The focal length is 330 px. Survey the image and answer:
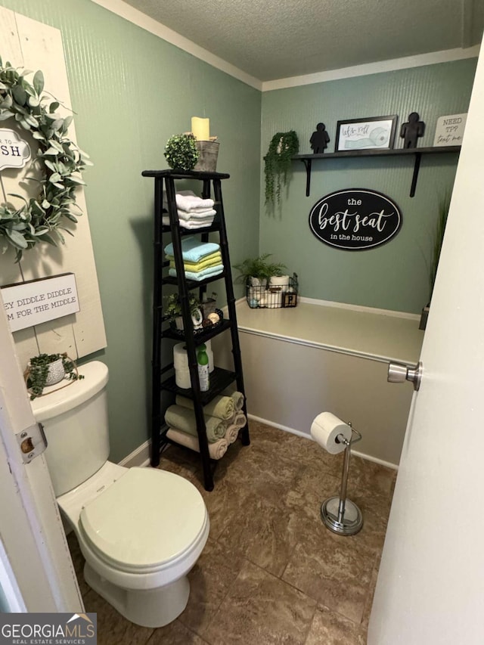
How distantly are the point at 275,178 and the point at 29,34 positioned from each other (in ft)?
5.44

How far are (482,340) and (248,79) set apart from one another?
2353 millimetres

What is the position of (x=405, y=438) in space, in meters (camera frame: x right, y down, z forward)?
(0.46, 0.32, 0.93)

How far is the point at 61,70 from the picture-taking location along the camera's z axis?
3.77ft

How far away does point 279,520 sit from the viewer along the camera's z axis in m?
1.57

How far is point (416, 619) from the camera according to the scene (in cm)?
52

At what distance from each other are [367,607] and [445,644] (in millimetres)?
1119

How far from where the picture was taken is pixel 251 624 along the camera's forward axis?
1.19 metres

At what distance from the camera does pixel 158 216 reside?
4.80 ft

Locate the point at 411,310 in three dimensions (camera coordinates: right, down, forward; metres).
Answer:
(1.14, -0.08, 2.23)

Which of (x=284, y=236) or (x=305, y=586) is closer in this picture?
(x=305, y=586)

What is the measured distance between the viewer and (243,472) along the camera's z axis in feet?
6.04

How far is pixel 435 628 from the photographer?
0.42 m

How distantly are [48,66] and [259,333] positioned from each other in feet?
4.96

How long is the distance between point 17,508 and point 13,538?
5cm

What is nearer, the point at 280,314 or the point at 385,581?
the point at 385,581

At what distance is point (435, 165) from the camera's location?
1958 millimetres

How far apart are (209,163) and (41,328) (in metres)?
1.01

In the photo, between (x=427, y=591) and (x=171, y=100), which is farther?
(x=171, y=100)

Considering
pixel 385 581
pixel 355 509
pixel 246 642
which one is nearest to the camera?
pixel 385 581

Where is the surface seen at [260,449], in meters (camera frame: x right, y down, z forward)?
(0.11, 0.77, 2.02)

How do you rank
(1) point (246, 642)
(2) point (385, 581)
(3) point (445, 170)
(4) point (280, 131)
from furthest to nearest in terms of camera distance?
(4) point (280, 131) > (3) point (445, 170) > (1) point (246, 642) > (2) point (385, 581)

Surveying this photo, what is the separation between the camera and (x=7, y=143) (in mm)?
1019
